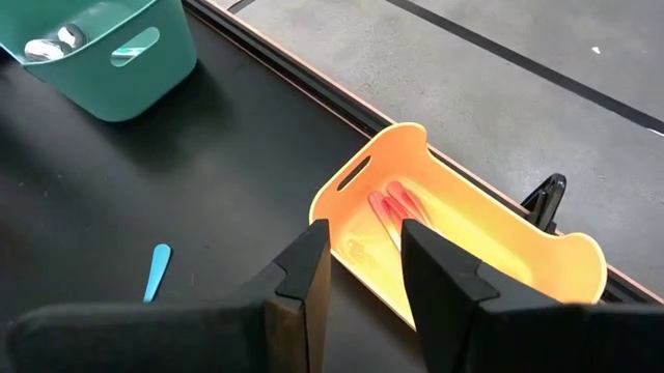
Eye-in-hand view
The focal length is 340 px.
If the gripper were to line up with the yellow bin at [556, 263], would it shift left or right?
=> right
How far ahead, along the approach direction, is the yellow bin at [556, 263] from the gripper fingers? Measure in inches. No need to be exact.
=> about 6 inches
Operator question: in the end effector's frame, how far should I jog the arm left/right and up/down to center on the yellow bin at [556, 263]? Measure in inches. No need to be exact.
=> right: 7 inches, then down: 4 inches
